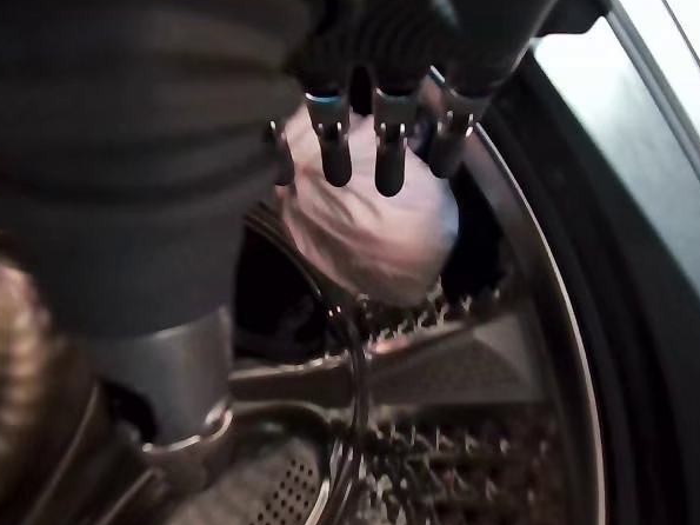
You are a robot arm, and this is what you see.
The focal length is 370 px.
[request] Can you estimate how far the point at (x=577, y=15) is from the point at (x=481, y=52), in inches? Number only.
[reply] 4.0
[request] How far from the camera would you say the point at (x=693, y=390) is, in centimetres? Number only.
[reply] 12.9
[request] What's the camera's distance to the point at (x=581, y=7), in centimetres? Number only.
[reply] 14.6
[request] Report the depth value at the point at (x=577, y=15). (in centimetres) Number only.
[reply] 14.6
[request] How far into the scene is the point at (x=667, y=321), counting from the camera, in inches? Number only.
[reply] 5.2
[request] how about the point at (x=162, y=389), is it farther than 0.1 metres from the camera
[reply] nope
